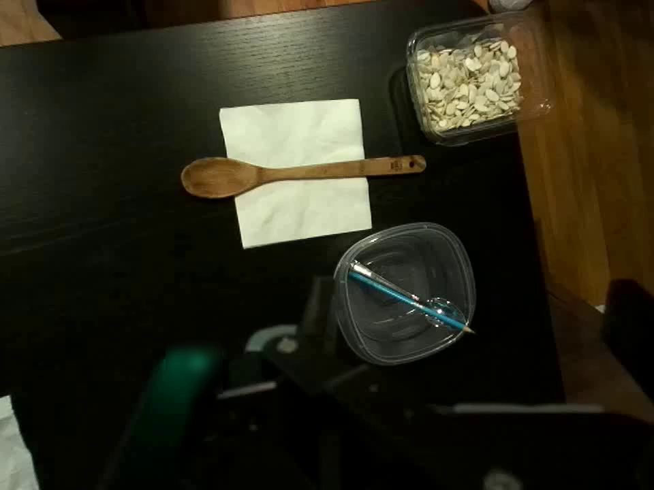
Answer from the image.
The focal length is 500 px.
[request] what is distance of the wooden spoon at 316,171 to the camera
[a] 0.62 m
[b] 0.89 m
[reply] a
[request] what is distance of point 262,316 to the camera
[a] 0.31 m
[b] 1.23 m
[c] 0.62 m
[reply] c
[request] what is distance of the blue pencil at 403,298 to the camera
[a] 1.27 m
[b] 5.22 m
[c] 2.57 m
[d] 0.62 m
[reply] d
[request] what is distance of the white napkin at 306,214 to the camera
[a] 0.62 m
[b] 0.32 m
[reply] a
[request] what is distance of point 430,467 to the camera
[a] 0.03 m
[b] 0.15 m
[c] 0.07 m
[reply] c
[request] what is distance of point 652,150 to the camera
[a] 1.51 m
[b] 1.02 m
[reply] a
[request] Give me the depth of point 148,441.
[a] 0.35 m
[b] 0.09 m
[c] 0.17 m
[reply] b
